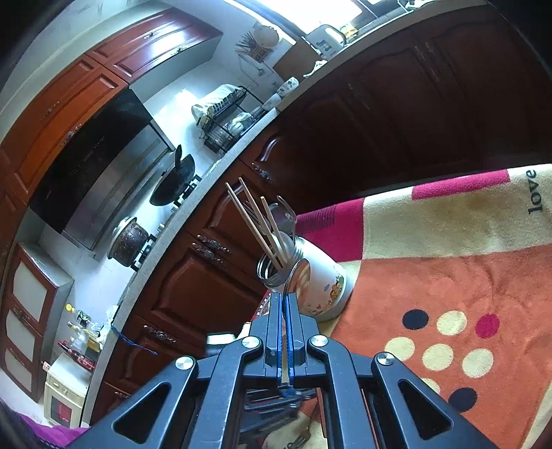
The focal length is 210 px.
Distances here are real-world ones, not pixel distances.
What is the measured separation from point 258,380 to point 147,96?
5.710 ft

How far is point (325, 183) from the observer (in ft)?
3.847

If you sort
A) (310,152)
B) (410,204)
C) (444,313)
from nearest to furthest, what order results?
(444,313)
(410,204)
(310,152)

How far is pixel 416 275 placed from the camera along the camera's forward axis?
24.3 centimetres

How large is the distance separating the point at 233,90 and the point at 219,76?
40.1cm

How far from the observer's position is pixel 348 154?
1.019m

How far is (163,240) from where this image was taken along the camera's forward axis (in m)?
0.716

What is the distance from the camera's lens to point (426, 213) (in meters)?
0.243

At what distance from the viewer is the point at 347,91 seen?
69.7 cm

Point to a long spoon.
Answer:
(298, 274)

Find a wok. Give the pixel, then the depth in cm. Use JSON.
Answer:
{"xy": [172, 180], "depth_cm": 87.2}

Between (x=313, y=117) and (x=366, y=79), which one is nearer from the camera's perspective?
(x=366, y=79)

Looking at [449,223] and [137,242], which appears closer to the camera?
[449,223]

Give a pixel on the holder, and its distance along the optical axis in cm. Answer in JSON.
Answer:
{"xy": [324, 290], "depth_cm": 29.0}

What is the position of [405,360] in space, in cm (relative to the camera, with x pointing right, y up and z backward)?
(14.9, -13.4, -18.9)

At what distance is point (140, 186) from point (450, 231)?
1.405m

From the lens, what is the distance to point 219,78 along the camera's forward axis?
133.7 cm

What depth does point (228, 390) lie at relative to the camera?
0.175 ft

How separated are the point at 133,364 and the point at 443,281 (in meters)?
1.015

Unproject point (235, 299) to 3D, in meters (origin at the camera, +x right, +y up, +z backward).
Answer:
(-0.181, -0.234, -0.885)
